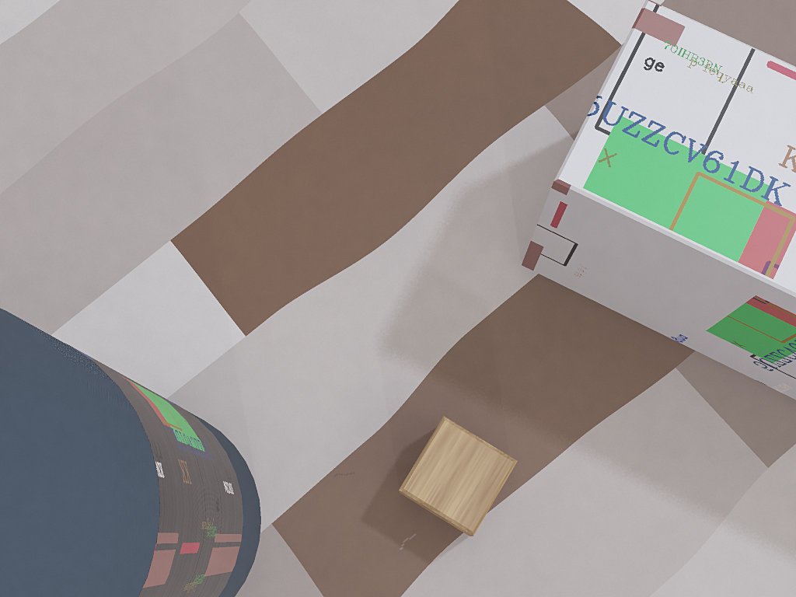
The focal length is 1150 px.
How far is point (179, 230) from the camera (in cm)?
39.1
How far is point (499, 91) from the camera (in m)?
0.400
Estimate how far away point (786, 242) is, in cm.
29.0
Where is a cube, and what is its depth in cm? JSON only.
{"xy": [458, 476], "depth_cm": 34.7}
